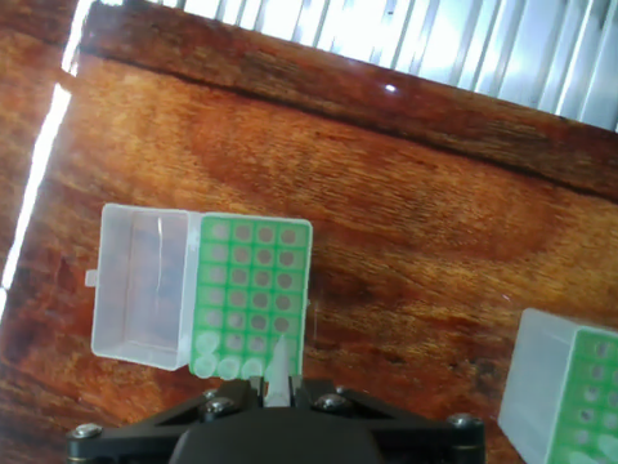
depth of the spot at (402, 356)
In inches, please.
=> Roughly 22.8 inches.
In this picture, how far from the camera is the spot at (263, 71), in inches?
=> I'd estimate 22.6 inches.
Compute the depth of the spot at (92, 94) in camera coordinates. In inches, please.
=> It's 22.7 inches away.
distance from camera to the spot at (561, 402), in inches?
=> Close to 17.8 inches.
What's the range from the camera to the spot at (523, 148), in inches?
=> Around 22.5 inches.
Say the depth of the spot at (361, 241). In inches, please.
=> It's about 22.7 inches away.
